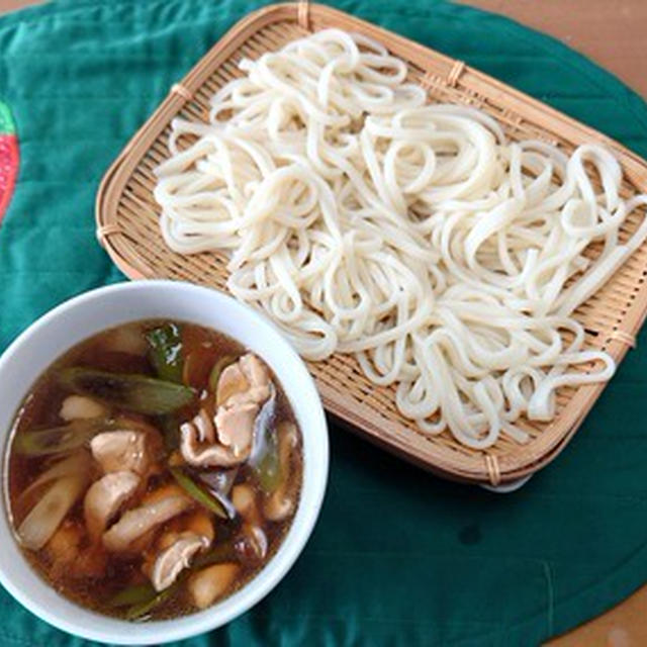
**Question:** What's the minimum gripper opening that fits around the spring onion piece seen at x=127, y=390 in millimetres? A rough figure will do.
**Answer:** 13 mm

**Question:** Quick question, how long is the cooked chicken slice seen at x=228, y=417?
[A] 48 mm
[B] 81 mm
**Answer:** A

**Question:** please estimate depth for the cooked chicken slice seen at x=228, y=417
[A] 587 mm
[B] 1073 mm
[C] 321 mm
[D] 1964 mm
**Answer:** A

